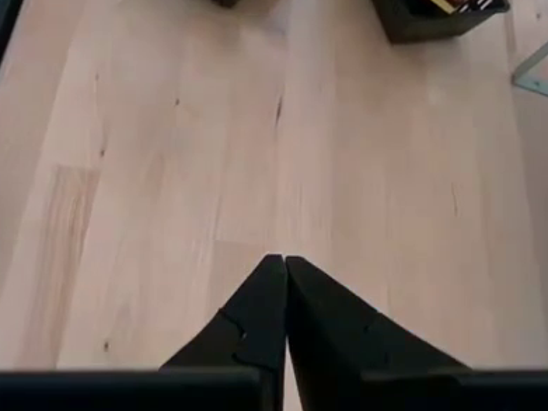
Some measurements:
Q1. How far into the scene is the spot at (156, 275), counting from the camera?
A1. 32.8 cm

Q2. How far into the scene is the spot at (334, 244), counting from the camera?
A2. 37.0 cm

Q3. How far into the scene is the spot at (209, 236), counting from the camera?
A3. 34.8 cm

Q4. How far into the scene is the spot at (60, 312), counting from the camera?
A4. 30.4 cm

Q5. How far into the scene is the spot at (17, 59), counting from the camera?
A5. 36.0 cm

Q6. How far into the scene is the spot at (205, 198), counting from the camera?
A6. 35.7 cm

